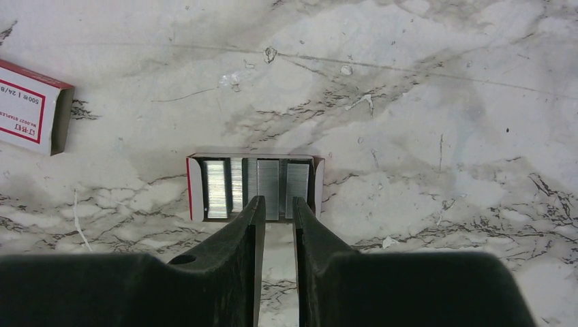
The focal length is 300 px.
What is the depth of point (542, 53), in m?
0.156
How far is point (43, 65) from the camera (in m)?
0.156
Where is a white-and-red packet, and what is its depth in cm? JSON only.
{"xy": [37, 95], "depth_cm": 14.9}
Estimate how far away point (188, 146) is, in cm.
16.9
